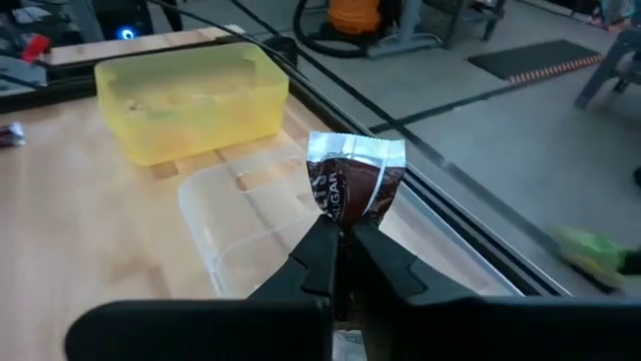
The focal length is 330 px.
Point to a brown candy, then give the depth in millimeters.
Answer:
(353,181), 100 millimeters

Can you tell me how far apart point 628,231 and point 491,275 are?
5.734ft

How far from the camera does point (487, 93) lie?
7.776ft

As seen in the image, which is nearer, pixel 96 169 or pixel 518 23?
pixel 96 169

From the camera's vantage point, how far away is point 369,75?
2.456m

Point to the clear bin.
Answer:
(250,236)

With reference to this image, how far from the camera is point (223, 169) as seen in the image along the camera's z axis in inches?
13.44

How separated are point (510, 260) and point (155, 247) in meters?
0.288

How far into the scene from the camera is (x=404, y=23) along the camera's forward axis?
8.804 ft

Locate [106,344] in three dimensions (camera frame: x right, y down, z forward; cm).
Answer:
(-2.3, 1.8, 3.4)

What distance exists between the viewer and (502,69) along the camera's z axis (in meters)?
2.651

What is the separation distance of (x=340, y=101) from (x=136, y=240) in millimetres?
1970

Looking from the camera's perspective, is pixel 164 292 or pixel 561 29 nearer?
pixel 164 292

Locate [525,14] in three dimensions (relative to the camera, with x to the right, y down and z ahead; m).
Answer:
(2.428, -1.921, 3.791)

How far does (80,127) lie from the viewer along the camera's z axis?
0.376 m

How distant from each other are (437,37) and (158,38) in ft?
9.463

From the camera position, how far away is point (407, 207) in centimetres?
32.0

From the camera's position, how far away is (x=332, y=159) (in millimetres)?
100

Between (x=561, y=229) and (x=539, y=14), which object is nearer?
(x=561, y=229)
